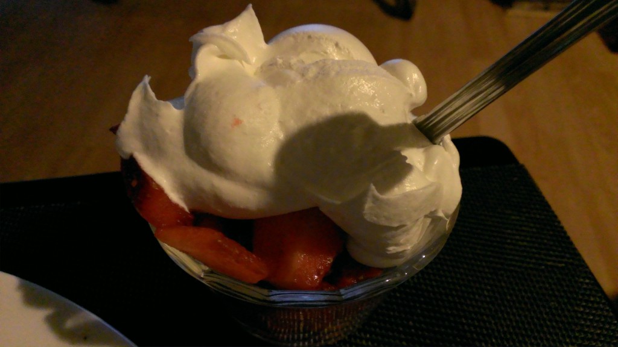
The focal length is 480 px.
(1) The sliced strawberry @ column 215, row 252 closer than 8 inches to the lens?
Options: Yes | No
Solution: Yes
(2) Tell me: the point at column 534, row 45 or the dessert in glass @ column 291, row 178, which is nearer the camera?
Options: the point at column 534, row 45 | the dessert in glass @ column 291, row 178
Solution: the point at column 534, row 45
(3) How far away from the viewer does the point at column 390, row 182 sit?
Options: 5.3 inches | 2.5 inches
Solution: 5.3 inches
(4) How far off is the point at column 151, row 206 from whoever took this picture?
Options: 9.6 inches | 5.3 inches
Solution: 5.3 inches
